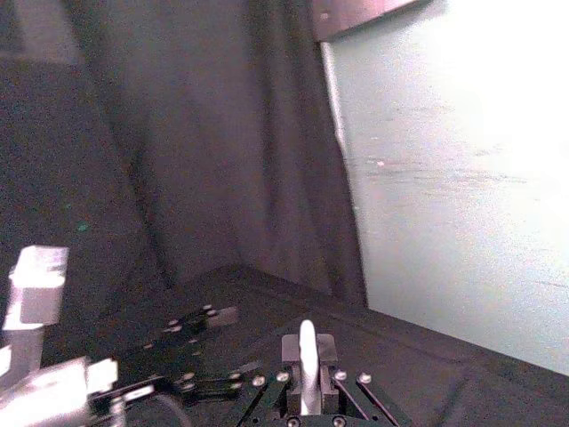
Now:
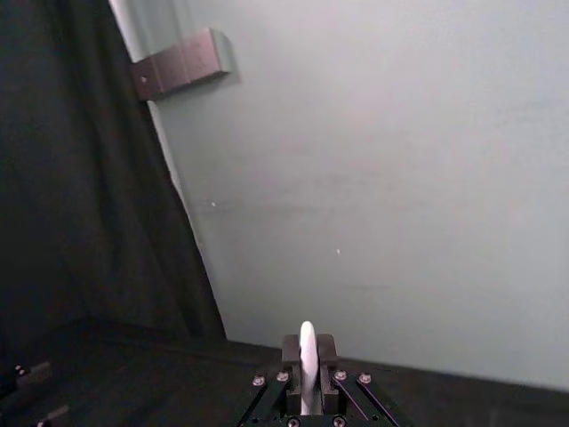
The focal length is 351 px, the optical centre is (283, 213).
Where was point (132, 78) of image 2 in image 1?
[311, 16]
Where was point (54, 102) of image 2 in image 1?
[234, 41]
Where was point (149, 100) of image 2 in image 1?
[324, 42]
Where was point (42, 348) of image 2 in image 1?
[204, 285]
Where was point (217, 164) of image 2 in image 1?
[393, 116]
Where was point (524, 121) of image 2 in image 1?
out of view
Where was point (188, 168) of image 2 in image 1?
[357, 120]
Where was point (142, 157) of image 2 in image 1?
[310, 104]
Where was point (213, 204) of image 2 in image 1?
[380, 163]
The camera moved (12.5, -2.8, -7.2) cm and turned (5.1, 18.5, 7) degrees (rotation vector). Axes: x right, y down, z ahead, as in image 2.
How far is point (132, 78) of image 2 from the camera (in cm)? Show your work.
In image 1: (311, 16)
Lens distortion: small
Corrected for the turn = (311, 16) rotated by (-5.1, -18.5, -7) degrees = (175, 54)
Shift in x = 175 - 132 = 43 px
Pixels from centre = 175 - 283 = -108 px
Depth = (focal length * move right - pixels from centre * move ahead) / shift = (351 * 12.5 - (-108) * (-7.2)) / 43 = (4387.5 - 777.6) / 43 = 3609.9 / 43 = 84.0 cm
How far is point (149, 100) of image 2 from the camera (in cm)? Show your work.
In image 1: (324, 42)
Lens distortion: small
Corrected for the turn = (324, 42) rotated by (-5.1, -18.5, -7) degrees = (191, 79)
Shift in x = 191 - 149 = 42 px
Pixels from centre = 191 - 283 = -92 px
Depth = (focal length * move right - pixels from centre * move ahead) / shift = (351 * 12.5 - (-92) * (-7.2)) / 42 = (4387.5 - 662.4) / 42 = 3725.1 / 42 = 88.7 cm
